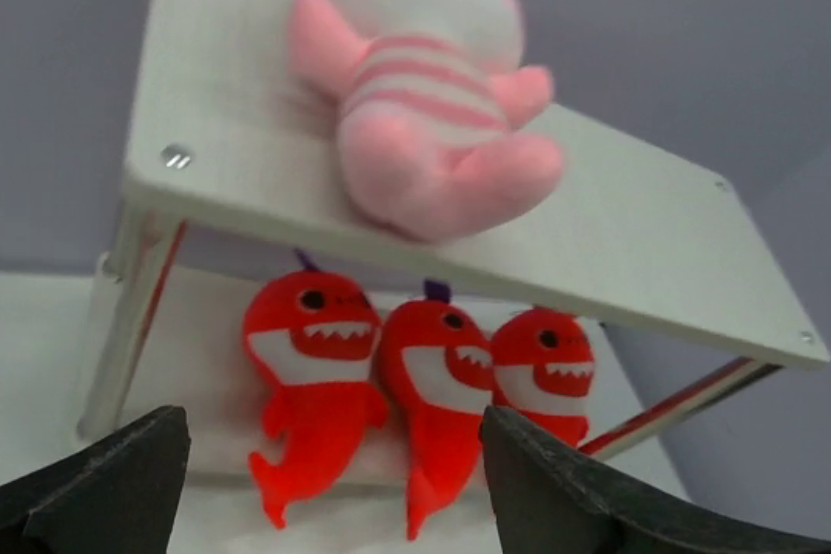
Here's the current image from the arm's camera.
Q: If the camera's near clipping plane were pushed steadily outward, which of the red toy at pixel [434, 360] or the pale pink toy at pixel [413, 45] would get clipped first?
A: the pale pink toy
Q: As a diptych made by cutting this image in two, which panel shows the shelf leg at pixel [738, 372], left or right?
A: right
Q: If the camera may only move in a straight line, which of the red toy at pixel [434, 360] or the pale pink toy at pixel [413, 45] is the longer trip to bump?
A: the red toy
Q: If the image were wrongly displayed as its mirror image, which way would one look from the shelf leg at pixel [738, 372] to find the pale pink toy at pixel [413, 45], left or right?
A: right
